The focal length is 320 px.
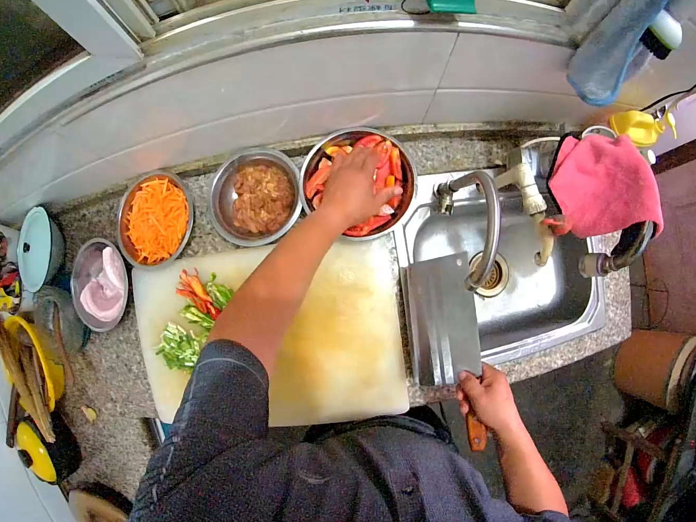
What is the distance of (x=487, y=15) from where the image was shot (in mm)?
289

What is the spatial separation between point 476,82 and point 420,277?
43.0cm

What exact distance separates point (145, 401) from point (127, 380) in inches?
2.69

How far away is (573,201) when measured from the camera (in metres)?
0.421

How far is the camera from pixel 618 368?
4.260 feet

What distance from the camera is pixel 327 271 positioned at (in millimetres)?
583

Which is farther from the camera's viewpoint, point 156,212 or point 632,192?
point 156,212

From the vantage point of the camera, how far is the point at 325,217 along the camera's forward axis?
454mm

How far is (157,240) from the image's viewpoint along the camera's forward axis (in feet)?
1.861

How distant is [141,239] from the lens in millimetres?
564

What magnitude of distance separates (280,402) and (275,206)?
0.368m

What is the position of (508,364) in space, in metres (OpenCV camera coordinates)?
(0.332, 0.218, 0.588)

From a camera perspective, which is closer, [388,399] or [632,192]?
[632,192]

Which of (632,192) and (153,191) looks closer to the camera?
(632,192)

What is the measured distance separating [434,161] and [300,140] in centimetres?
26.9

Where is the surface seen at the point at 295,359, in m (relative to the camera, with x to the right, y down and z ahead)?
(-0.096, 0.180, 0.566)

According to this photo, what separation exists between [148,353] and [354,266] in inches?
19.30

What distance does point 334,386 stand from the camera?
22.01 inches

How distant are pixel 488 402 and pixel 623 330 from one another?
54.6 cm

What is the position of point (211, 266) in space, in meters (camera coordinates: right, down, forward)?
(-0.272, 0.013, 0.601)

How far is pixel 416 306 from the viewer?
1.715 feet
